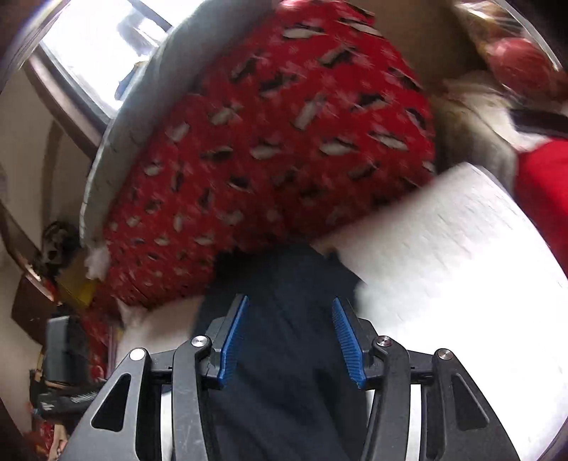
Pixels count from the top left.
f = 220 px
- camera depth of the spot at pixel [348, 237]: 27 centimetres.
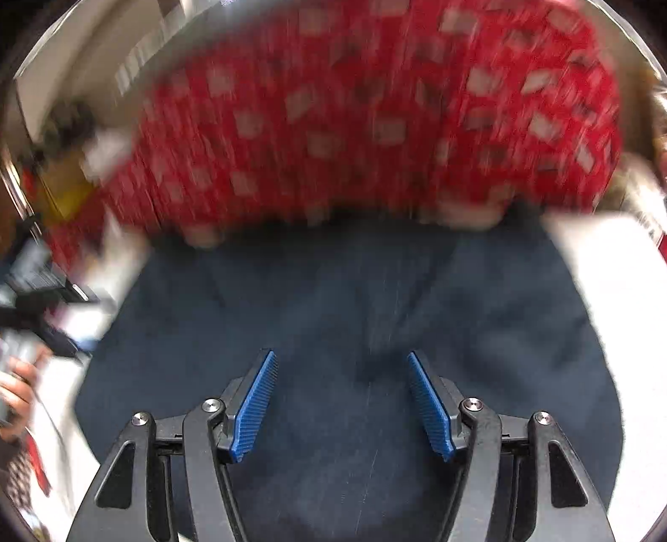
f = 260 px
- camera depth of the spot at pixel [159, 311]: 22 centimetres.
